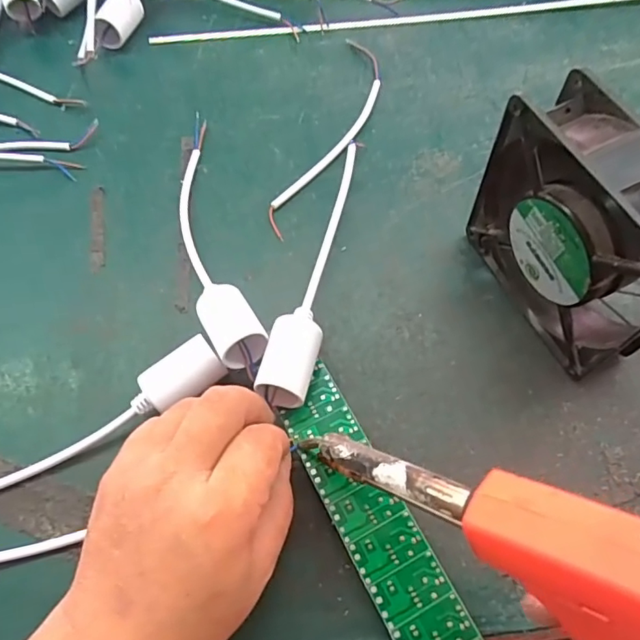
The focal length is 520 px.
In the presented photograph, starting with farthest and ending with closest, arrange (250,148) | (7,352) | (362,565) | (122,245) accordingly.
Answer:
(250,148), (122,245), (7,352), (362,565)

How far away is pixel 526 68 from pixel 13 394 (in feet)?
1.467

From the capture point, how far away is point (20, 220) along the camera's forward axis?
36.3 centimetres

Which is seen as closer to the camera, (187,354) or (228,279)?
(187,354)

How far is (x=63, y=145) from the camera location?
0.390 metres

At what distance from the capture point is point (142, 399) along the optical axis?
284mm

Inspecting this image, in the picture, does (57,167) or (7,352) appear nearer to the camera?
(7,352)

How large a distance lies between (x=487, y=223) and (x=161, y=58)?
30.7 centimetres

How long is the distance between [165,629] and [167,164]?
0.990 ft

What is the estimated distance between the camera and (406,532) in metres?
0.256

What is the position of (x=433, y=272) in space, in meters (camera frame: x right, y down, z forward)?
(0.075, -0.031, 0.342)

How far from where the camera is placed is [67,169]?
0.379 meters

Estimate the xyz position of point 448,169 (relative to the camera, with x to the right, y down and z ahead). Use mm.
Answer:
(93, -109, 379)

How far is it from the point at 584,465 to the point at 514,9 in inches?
15.58

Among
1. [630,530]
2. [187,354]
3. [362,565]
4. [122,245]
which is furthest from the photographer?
[122,245]

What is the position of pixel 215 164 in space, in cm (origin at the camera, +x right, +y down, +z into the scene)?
(-7.7, -11.4, 38.2)

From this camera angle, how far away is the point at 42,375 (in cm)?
31.2

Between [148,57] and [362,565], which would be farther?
[148,57]

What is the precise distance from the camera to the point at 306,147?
1.285 ft

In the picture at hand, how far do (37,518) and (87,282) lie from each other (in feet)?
0.478

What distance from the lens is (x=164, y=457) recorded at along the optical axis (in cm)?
21.9

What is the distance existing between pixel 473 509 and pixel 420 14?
430 millimetres

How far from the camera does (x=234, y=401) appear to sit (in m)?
0.237
